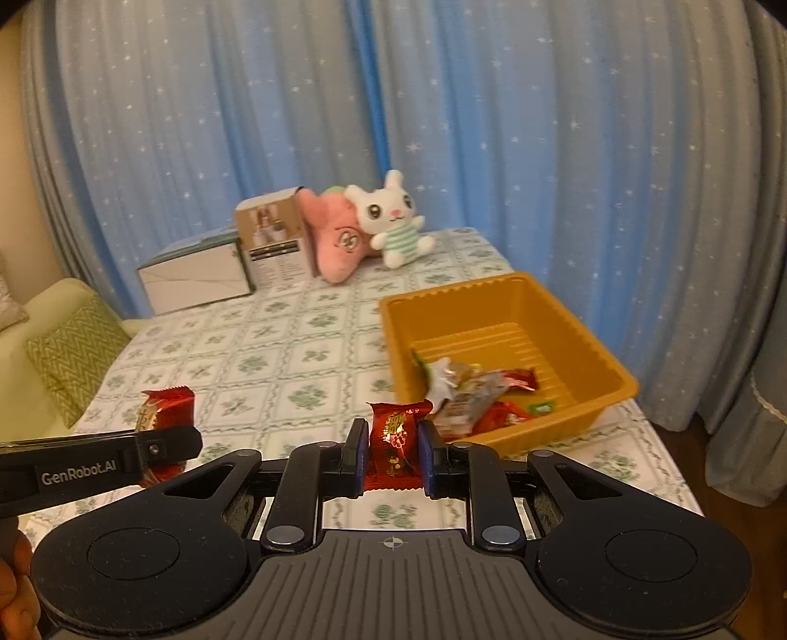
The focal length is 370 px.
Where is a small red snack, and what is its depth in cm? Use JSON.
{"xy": [397, 443], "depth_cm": 13.3}
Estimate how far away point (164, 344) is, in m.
0.63
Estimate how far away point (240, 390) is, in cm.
48.5
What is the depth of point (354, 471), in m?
0.09
